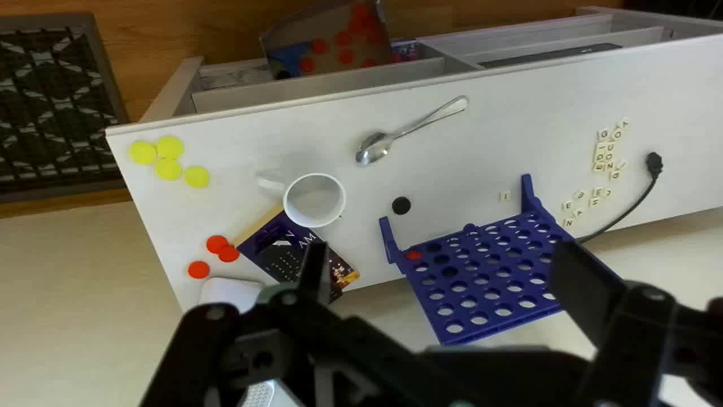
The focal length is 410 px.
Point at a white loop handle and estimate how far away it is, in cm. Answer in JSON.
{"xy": [271, 183], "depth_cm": 54.4}
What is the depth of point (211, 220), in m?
0.630
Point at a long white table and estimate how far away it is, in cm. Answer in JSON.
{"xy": [508, 130], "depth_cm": 67.1}
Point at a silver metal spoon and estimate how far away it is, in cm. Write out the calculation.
Location: (398, 134)
Edge pixels: (355, 158), (464, 95)
Apparent size = sqrt((464 - 355)^2 + (158 - 95)^2) = 126 px
Physical size ≈ 19.0 cm
Distance from the camera = focal length * physical size / apparent size = 410 * 19.0 / 126 = 61.8 cm
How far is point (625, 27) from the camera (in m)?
1.052
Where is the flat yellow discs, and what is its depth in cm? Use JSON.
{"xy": [170, 148], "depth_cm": 56.3}
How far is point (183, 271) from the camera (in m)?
0.663
